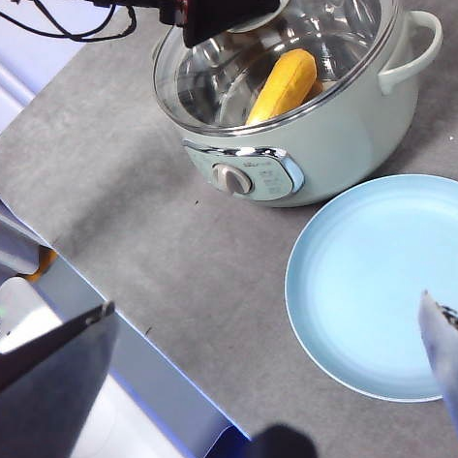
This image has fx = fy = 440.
Prompt: Suppose the lid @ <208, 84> and the corn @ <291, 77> swapped spots. In the image, which side of the corn would the lid then be on: left or right?
Response: right

Prompt: Pulling a string tight with the lid as the anchor and the corn as the far end, which way does it stretch in the image, left or right?
Response: right

Prompt: Is a rightward sweep from the image centre the one that risks meeting the plate @ <395, 237>?
Response: yes

Prompt: In standard image coordinates, is the x value of the plate @ <395, 237> less than half the image width?
Response: no

